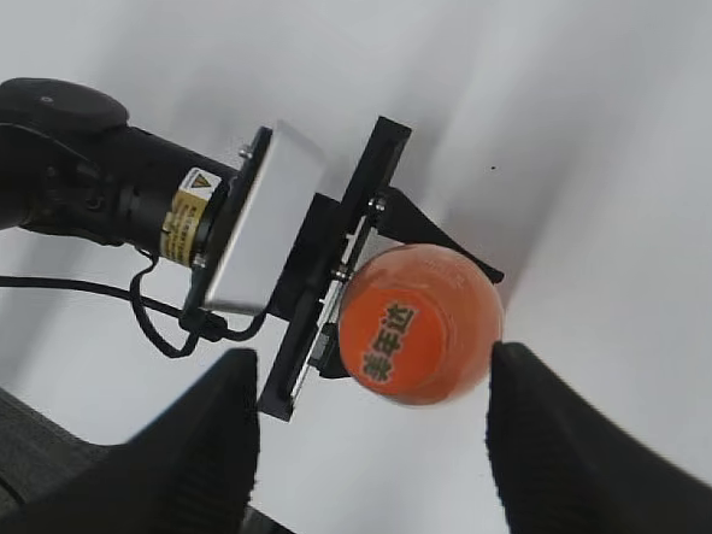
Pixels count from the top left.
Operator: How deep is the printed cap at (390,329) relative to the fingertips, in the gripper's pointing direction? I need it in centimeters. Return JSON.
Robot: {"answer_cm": 3.7}
